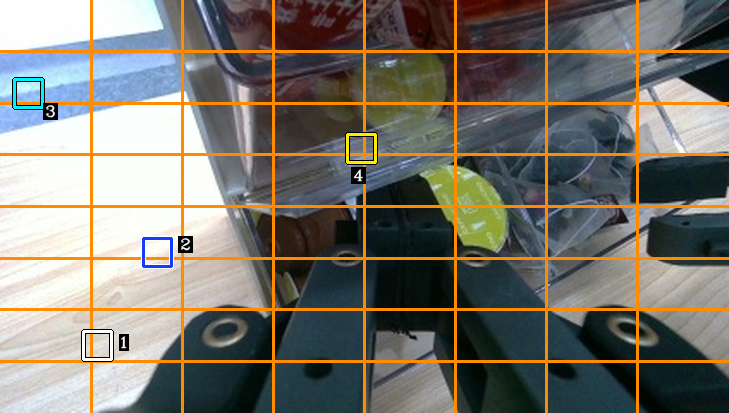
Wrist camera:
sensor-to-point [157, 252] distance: 261 mm
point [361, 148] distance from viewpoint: 148 mm
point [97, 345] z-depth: 221 mm
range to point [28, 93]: 1273 mm
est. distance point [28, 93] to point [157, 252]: 1490 mm
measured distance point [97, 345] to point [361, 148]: 204 mm
